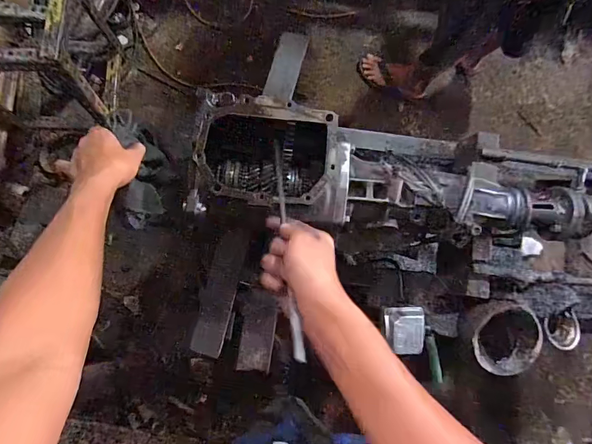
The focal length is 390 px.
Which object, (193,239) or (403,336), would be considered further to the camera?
(193,239)

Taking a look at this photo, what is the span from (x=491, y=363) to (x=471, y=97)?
3.839 feet

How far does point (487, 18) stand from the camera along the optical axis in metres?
1.491

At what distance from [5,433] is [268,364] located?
94.4 centimetres

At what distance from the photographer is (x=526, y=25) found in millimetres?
1517

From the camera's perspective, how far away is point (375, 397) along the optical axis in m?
0.319

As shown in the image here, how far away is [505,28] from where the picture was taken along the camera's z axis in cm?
151.2

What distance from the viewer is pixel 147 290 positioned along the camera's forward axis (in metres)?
1.377

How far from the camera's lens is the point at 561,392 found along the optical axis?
1.561 meters

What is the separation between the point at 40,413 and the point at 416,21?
165.7 cm

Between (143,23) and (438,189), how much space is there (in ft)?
4.478

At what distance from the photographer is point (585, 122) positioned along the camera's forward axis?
1.667 metres

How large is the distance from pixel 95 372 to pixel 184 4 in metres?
1.396

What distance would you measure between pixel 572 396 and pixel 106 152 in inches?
71.40

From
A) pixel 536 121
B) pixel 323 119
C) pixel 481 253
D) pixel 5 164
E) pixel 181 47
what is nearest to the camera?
pixel 323 119

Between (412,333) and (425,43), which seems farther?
(425,43)

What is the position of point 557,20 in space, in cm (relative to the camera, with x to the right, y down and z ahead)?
(97.0, -75.3, 153.5)

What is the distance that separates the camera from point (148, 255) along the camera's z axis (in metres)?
1.381

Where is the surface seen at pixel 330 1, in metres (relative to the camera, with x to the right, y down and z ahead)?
(0.125, -0.828, 1.480)

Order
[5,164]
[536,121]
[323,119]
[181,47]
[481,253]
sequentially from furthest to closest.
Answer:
[536,121]
[181,47]
[5,164]
[481,253]
[323,119]

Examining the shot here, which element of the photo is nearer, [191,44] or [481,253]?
[481,253]

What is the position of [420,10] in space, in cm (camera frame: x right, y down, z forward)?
(45.9, -79.1, 149.7)

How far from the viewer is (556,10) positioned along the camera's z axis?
151.3cm
